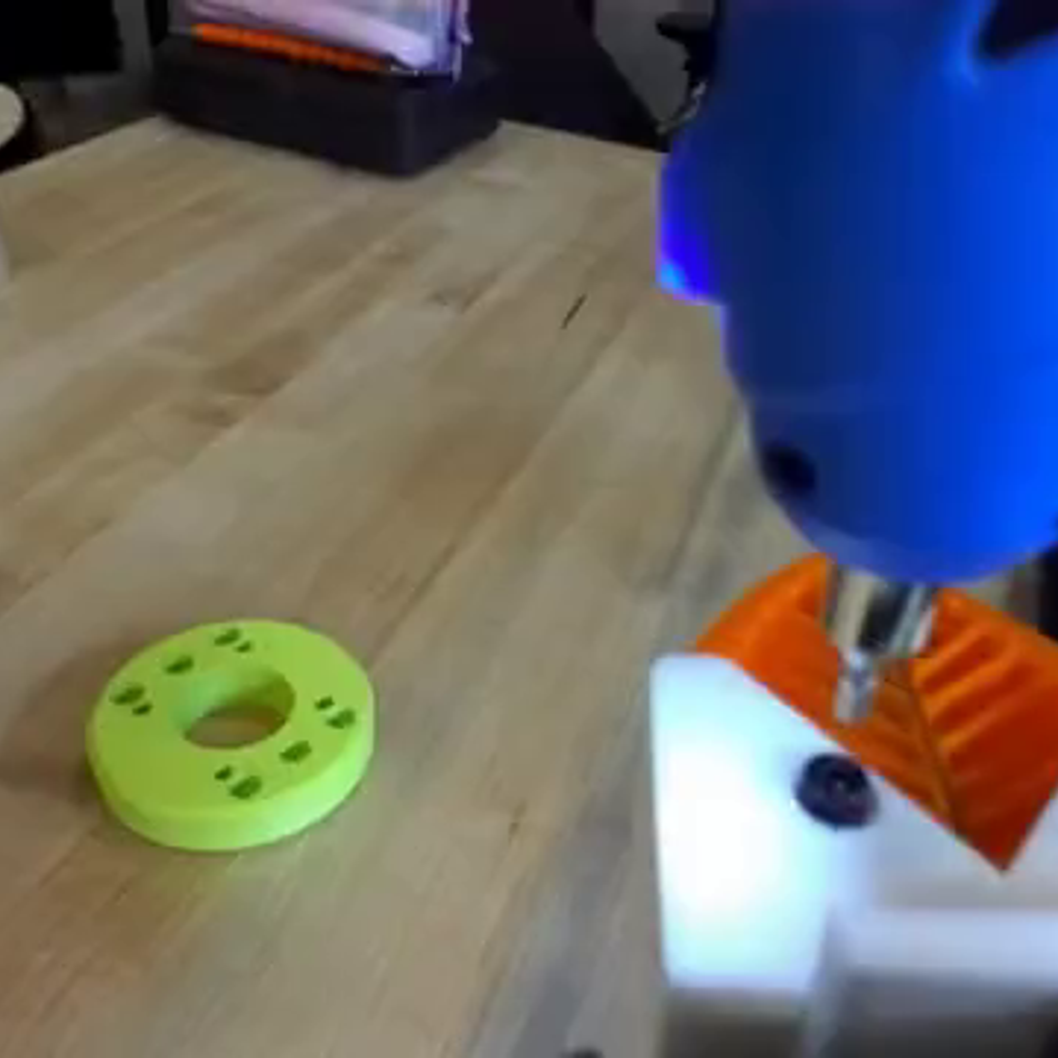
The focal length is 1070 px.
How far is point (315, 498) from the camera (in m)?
0.48
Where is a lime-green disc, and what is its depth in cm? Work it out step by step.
Pixel: (213, 797)
Endpoints: (89, 734), (371, 734)
Size in pixels = 371 − 89 = 282 px
Physical size ≈ 8.7 cm
Depth = focal length × physical size ÷ size in pixels = 1070 × 8.7 ÷ 282 = 33.0 cm
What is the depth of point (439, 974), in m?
0.30
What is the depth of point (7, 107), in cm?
57.0
